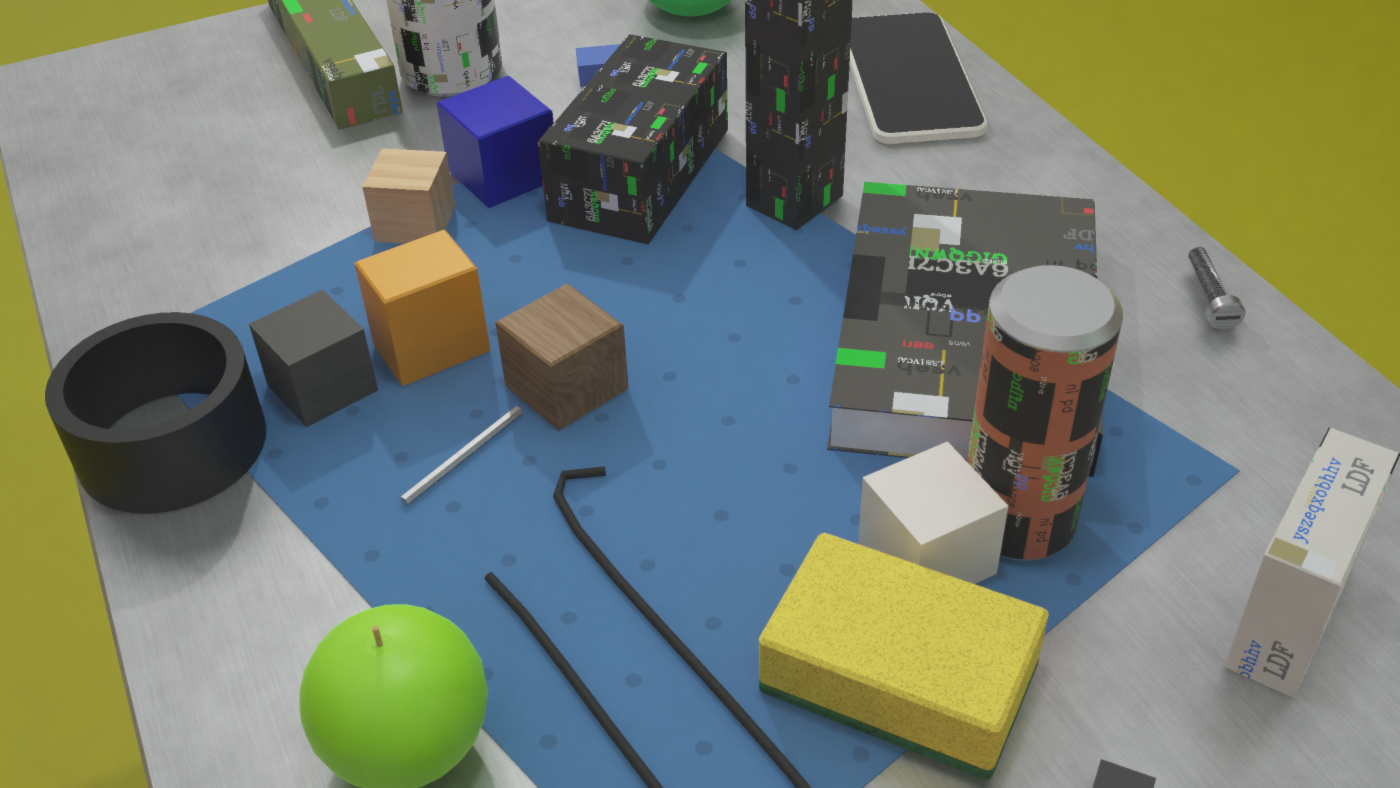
In terms of distance to the camera, between the block at 563,355 and the spot at pixel 791,153 the larger belongs to the spot at pixel 791,153.
In camera coordinates, the sponge at 902,653 has a depth of 59.3 centimetres.
The camera's distance to the spot at pixel 680,363 comes out to 77.7 centimetres.
The image puts the phone at 912,80 at a depth of 96.2 centimetres.
